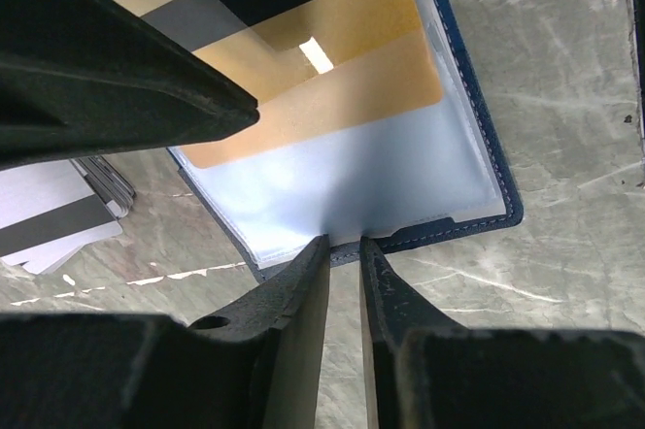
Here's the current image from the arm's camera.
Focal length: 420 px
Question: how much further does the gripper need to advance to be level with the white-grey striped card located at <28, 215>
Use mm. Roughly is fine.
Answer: 24 mm.

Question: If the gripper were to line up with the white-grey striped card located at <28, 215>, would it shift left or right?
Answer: Left.

